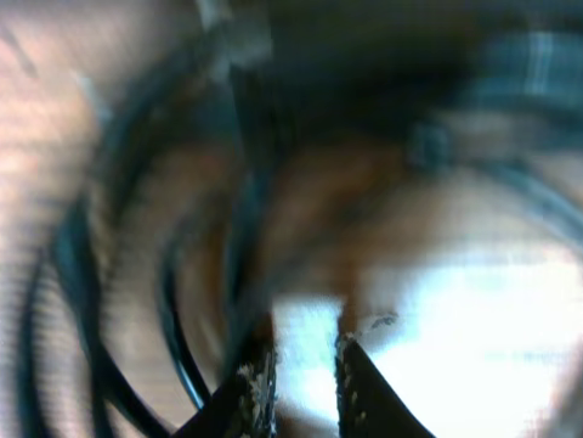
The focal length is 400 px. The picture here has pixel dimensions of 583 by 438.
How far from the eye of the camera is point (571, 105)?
0.066 meters

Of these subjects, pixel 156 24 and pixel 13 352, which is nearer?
pixel 156 24

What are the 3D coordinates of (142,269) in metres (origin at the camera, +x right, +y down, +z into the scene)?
(-0.034, 0.011, 0.091)

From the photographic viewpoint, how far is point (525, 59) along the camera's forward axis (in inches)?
2.52

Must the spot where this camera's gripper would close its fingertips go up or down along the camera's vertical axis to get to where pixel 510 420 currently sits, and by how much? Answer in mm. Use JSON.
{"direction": "down", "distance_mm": 18}

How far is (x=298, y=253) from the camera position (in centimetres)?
8.3

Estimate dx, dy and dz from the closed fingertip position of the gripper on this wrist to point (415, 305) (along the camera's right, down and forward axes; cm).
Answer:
(2.4, -1.5, -0.9)

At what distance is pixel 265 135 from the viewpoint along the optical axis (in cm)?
7.5

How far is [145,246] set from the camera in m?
0.088

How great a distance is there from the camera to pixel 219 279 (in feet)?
0.290

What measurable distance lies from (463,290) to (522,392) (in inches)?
1.37

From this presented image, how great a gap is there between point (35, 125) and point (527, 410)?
130mm

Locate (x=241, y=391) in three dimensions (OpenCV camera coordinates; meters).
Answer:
(-0.009, 0.030, 0.069)

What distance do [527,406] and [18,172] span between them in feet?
0.427

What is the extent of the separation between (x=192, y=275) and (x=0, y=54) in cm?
5.6

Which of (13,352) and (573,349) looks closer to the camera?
(573,349)

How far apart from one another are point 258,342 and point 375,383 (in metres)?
0.033

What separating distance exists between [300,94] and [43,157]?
0.056 meters

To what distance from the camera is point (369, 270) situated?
8.3cm

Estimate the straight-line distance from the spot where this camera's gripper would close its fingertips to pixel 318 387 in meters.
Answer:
0.010

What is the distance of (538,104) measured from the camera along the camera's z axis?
0.217ft

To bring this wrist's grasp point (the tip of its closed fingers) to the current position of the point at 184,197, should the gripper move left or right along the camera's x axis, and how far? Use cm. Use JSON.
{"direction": "left", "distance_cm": 2.6}

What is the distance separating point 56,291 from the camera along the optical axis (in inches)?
3.80

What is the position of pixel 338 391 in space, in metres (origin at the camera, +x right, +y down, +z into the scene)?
(0.012, 0.043, 0.099)
